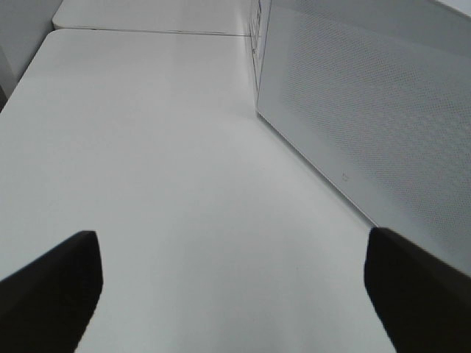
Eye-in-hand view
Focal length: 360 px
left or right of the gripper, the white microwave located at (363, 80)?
Going by the photo, right.
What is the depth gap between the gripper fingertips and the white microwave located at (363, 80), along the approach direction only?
The white microwave located at (363, 80) is 257 millimetres ahead.
